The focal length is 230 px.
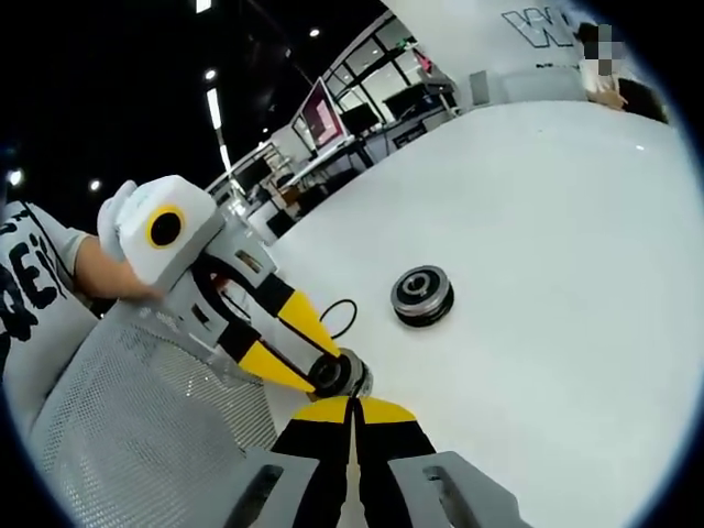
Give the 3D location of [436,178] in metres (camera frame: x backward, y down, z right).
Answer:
(-0.321, -0.159, 0.128)

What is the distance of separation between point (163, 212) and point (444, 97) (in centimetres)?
239.5

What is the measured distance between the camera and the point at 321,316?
22.0 centimetres

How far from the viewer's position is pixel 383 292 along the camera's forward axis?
19.7cm

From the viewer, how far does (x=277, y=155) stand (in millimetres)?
3907

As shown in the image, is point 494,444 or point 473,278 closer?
point 494,444

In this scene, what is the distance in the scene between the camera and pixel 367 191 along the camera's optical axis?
0.45 m

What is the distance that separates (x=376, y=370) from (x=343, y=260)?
0.16 metres

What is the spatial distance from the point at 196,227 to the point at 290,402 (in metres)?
0.14

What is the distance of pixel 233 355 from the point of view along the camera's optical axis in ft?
0.41

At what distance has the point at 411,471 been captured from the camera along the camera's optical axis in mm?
46

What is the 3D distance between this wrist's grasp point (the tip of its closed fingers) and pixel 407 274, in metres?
0.08

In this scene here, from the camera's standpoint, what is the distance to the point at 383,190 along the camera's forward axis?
0.40 metres

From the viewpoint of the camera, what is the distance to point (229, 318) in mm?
136

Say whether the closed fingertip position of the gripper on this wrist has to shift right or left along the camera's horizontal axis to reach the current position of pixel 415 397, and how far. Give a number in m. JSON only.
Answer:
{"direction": "right", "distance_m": 0.030}

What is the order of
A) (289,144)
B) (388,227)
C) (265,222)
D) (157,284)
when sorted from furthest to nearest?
(289,144), (265,222), (388,227), (157,284)

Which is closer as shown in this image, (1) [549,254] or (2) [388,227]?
(1) [549,254]

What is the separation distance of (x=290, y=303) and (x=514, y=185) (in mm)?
258

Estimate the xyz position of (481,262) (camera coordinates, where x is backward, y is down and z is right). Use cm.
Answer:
(-15.7, -1.4, 9.6)

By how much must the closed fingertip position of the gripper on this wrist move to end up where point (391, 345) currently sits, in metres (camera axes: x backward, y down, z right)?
(-0.026, -0.018, 0.021)

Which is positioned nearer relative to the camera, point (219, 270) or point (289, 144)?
point (219, 270)

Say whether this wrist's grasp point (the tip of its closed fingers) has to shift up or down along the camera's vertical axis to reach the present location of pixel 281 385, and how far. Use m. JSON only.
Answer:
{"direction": "down", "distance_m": 0.028}

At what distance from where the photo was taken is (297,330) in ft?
0.45

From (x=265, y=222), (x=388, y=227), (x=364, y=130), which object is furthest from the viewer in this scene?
(x=265, y=222)

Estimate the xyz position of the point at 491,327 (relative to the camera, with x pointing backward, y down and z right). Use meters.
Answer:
(-0.118, 0.027, 0.080)

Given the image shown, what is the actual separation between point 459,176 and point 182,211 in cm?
32.9

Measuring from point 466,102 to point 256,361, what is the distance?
7.758 feet
